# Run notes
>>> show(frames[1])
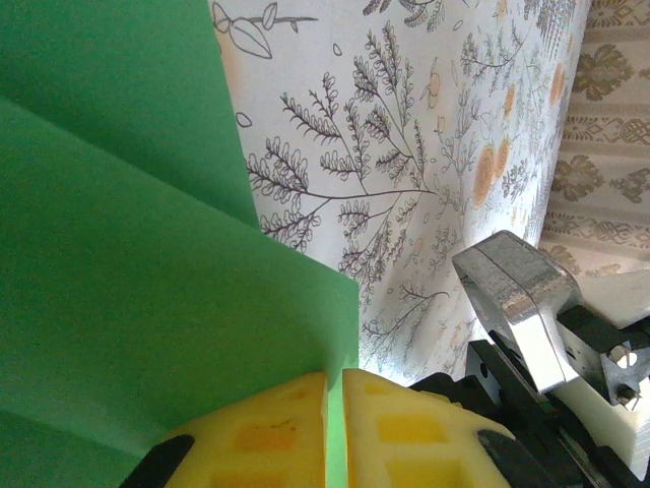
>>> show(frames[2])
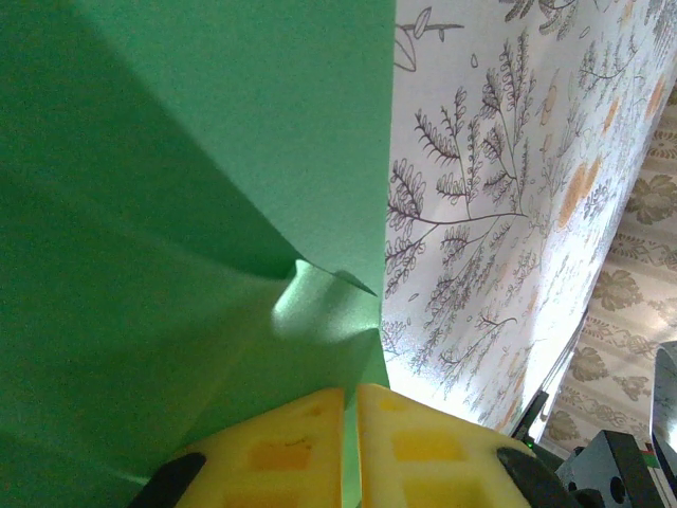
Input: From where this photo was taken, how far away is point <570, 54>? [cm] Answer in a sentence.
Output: The camera is 15cm from point <570, 54>.
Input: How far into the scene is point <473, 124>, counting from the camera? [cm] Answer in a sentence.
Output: That's 11cm.
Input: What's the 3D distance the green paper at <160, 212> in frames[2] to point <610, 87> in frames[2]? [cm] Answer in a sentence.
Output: They're about 25cm apart.
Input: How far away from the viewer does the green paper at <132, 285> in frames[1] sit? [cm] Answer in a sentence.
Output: It's about 6cm away.
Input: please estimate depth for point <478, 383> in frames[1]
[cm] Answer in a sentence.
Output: It's 17cm away.
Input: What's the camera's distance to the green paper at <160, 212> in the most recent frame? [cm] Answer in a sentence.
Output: The green paper at <160, 212> in the most recent frame sits about 5cm away.
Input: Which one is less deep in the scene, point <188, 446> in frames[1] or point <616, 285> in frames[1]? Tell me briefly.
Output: Point <188, 446> in frames[1].
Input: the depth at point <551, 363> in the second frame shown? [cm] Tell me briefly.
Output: Somewhere near 48cm.
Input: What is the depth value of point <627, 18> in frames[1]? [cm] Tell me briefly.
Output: Roughly 48cm from the viewpoint.
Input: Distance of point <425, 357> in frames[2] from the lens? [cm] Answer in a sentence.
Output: Point <425, 357> in frames[2] sits about 14cm away.
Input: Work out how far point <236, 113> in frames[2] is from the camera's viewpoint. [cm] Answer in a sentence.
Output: Point <236, 113> in frames[2] sits about 5cm away.
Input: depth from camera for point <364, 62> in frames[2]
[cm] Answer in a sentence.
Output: It's 7cm away.
